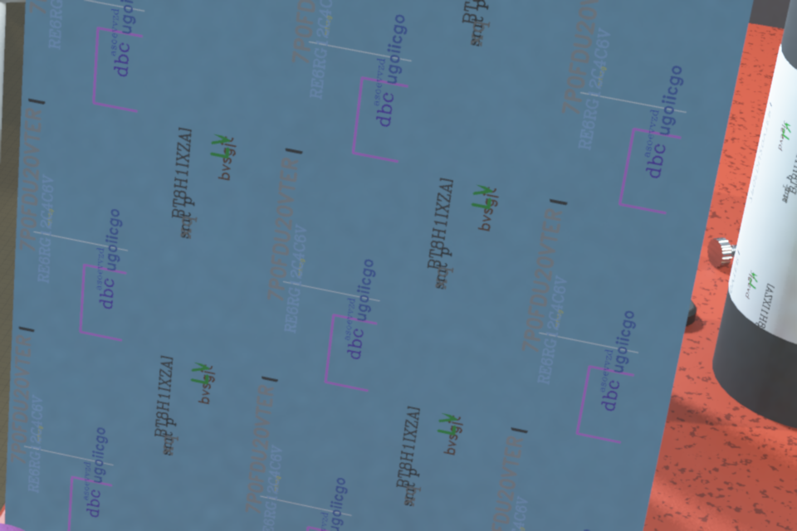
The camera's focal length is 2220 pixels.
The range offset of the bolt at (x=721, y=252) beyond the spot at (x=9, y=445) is 0.39 meters.
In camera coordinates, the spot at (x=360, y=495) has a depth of 0.67 meters.
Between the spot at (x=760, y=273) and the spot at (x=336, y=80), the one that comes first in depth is the spot at (x=336, y=80).
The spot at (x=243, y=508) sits 0.68 meters from the camera.
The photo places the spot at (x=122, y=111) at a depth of 0.62 meters.
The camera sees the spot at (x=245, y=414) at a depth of 0.66 meters.
